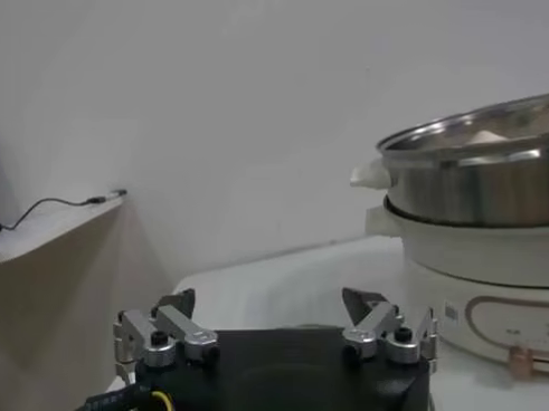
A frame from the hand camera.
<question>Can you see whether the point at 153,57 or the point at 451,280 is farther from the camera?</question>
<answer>the point at 153,57</answer>
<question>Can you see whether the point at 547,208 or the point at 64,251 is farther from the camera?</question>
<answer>the point at 64,251</answer>
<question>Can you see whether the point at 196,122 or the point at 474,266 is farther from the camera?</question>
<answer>the point at 196,122</answer>
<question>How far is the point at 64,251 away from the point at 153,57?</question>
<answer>19.4 inches</answer>
